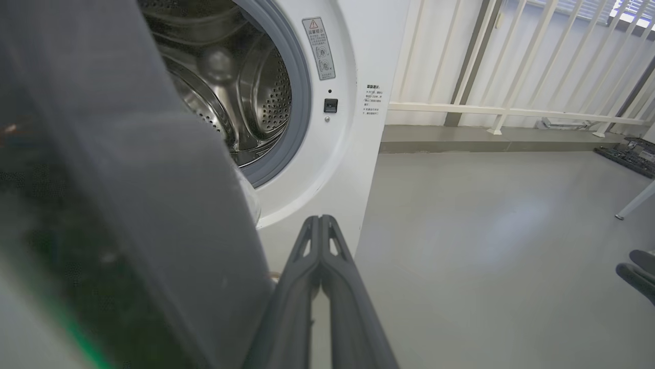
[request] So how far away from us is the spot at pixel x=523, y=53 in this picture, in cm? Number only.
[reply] 128
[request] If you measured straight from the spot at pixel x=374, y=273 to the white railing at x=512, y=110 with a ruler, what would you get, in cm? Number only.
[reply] 133
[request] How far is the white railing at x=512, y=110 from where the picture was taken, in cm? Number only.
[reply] 141
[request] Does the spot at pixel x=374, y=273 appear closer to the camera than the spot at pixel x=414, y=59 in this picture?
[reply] yes
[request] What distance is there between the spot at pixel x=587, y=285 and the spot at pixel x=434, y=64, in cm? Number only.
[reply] 105
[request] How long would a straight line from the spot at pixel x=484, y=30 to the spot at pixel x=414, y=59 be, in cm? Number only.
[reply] 37
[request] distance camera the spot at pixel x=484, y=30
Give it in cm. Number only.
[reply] 120
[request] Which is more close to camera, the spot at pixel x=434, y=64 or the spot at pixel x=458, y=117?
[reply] spot at pixel x=434, y=64
